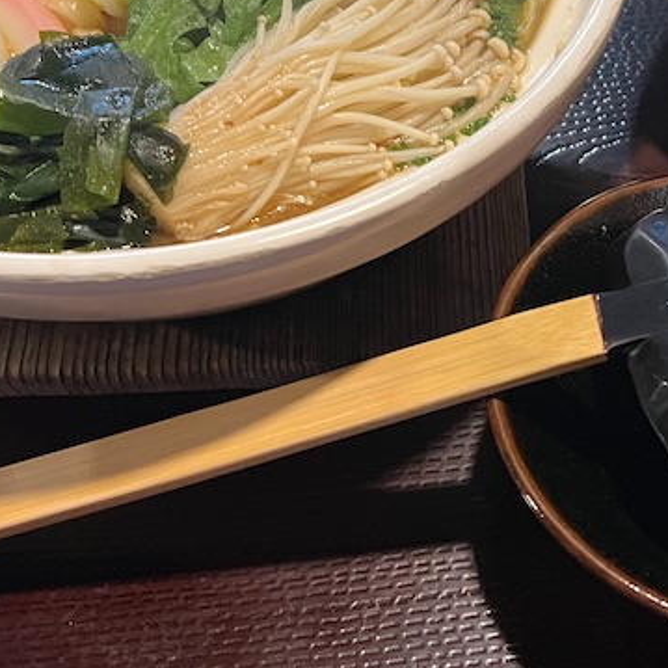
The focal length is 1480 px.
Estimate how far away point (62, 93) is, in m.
0.284
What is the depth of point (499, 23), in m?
0.314
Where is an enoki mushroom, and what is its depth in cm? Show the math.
Location: (337, 95)
Endpoints: (155, 211), (482, 4)
Apparent size = √((482 − 155)² + (211 − 4)²) = 387 px
Actual size ≈ 7.8 cm
Distance = focal length × actual size / apparent size = 1480 × 7.8 / 387 = 29.8 cm
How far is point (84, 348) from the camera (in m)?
0.301
